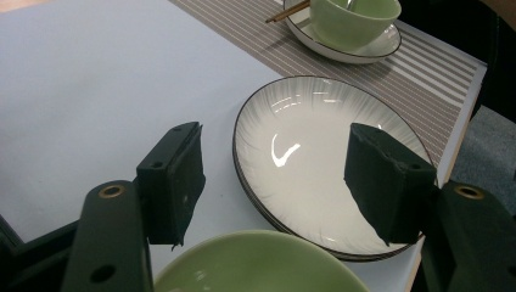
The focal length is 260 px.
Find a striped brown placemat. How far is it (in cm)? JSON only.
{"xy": [420, 80], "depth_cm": 38.3}
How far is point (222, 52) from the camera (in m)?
0.339
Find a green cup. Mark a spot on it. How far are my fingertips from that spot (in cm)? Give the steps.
Where the fingertips would meet: at (281, 150), depth ≈ 11.2 cm
Green cup: at (346, 28), depth ≈ 33.3 cm
Ahead = object depth − fingertip depth = 33.3 − 11.2 = 22.1 cm
Right of the fingertips ≈ 10.3 cm
Down from the fingertips ≈ -15.1 cm
Total distance = √(ahead² + right² + down²) = √(22.1² + 10.3² + (-15.1)²) = 28.7 cm
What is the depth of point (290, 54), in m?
0.364
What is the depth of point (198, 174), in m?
0.103
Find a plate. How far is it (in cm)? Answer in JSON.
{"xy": [298, 114], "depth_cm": 27.6}
